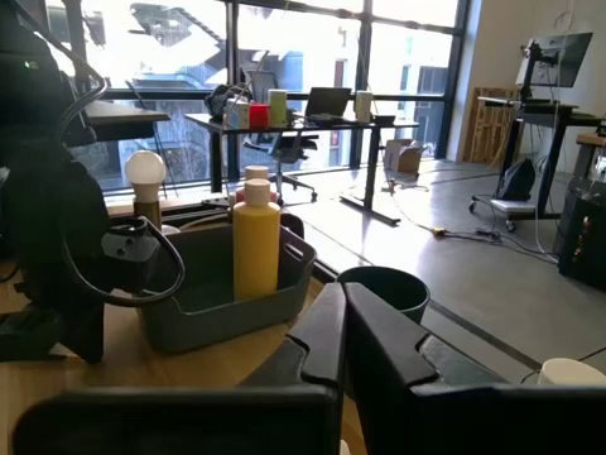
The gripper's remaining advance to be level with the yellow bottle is 30.3 cm.
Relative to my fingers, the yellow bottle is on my left.
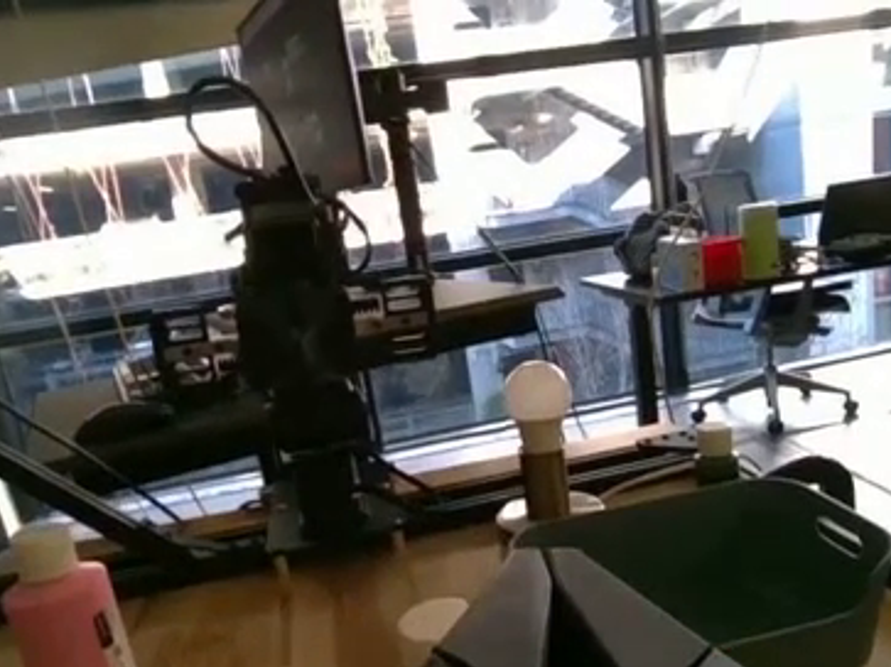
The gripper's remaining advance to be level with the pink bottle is 24.1 cm.
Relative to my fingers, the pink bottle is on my left.
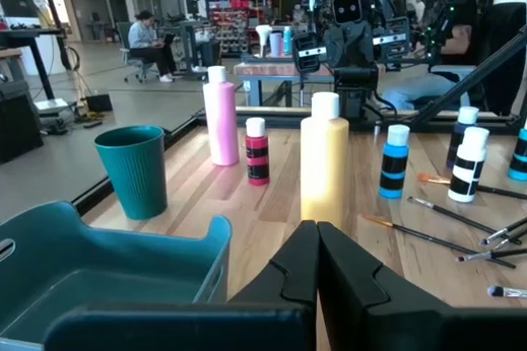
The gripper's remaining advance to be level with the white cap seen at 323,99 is 23.8 cm.
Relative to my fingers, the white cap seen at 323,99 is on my right.
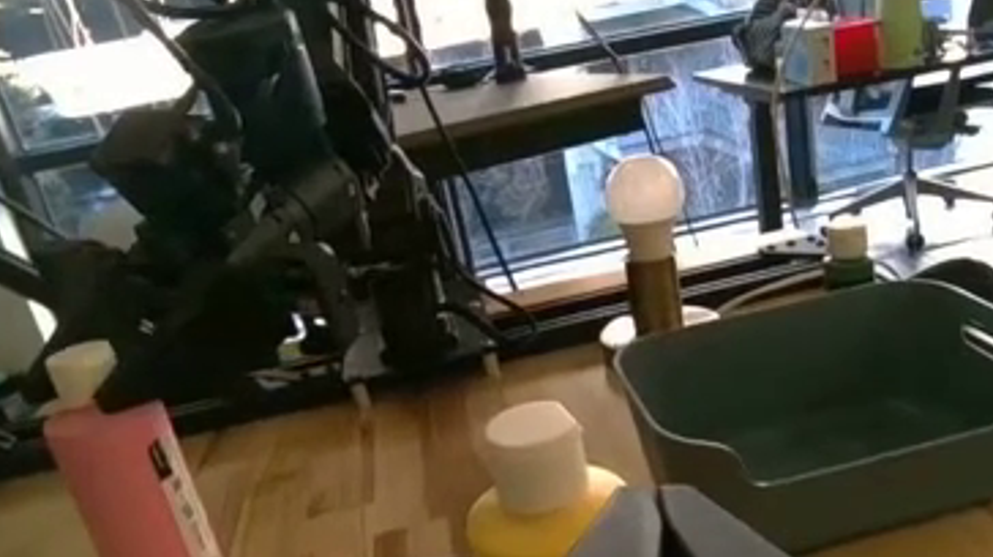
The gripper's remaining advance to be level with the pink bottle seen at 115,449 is 25.3 cm.
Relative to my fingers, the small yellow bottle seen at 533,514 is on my left.
